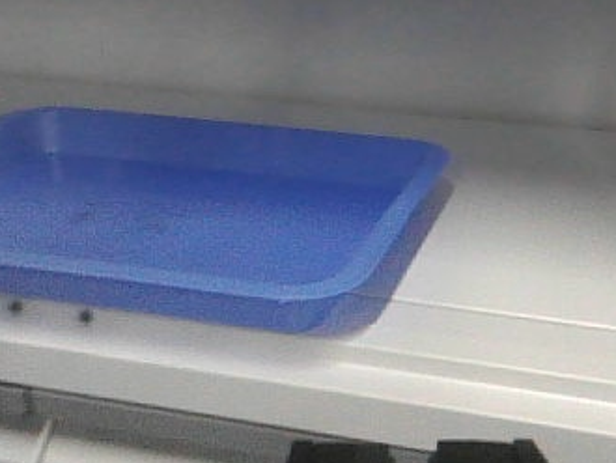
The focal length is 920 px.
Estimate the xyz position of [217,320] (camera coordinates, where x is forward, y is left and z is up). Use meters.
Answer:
(0.438, 0.042, -0.041)

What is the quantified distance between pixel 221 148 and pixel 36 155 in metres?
0.130

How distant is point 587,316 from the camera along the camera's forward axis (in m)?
0.456

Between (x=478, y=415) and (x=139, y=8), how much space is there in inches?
23.93

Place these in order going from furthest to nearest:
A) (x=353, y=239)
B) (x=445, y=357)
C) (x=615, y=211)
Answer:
(x=615, y=211) → (x=353, y=239) → (x=445, y=357)

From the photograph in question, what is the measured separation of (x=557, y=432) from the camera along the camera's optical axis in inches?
14.63

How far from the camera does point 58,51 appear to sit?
91.8cm

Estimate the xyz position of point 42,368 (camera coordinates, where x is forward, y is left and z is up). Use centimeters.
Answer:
(45.6, 12.5, -6.5)

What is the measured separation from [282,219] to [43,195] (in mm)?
156

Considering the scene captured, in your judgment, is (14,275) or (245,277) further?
(245,277)

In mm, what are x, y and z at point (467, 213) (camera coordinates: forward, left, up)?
(588, -102, 12)

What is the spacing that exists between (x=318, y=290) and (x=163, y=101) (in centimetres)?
45.9

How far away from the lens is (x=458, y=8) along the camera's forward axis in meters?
0.773

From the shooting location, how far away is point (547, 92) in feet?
2.528

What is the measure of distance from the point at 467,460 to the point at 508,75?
70.3 cm

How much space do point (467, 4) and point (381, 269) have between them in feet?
1.132

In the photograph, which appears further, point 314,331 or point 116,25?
point 116,25

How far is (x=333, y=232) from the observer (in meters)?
0.546

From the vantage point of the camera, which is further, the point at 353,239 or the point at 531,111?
the point at 531,111

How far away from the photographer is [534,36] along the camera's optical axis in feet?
2.488

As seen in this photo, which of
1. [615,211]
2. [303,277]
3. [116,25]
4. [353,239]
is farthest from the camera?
[116,25]

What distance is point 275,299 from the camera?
0.409 meters

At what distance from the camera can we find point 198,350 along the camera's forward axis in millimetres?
437
